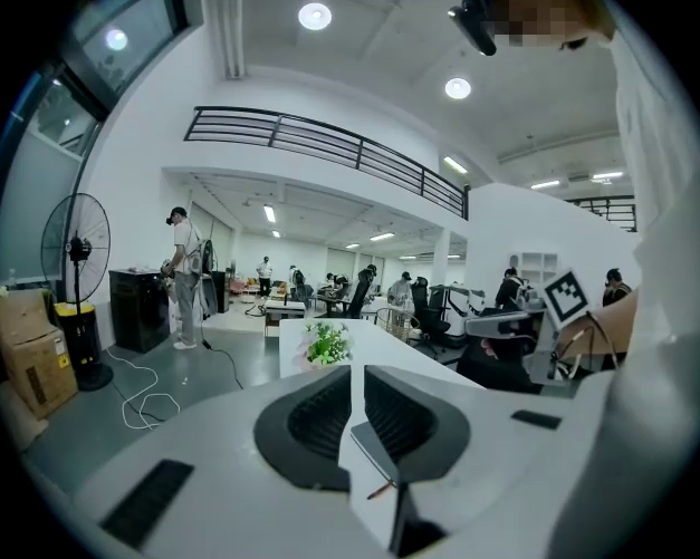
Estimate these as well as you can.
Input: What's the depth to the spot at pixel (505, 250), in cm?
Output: 266.1cm
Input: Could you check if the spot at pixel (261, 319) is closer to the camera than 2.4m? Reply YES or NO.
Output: NO
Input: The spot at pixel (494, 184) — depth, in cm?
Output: 286.0cm
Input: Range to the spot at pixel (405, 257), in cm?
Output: 541.0cm
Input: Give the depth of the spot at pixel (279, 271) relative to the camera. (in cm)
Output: 575.1cm
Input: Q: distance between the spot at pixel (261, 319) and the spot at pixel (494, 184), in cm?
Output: 627.0cm
